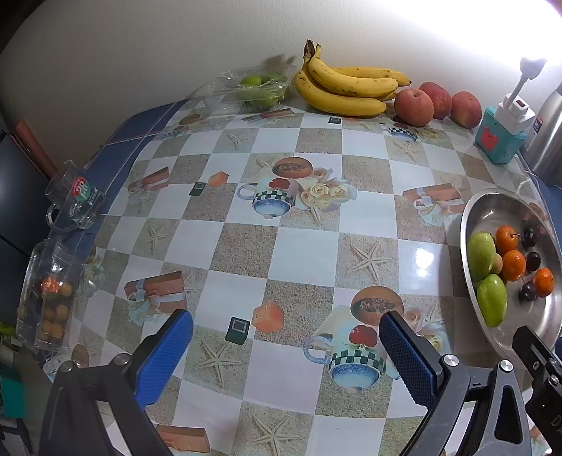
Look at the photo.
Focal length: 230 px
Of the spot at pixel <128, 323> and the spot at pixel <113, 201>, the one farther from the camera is the spot at pixel <113, 201>.
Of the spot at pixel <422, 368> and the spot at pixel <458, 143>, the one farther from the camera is the spot at pixel <458, 143>.
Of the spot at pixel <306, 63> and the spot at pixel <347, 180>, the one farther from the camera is the spot at pixel <306, 63>.
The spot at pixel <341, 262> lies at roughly 22.3 cm from the camera.
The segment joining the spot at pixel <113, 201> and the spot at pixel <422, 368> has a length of 46.5 cm.
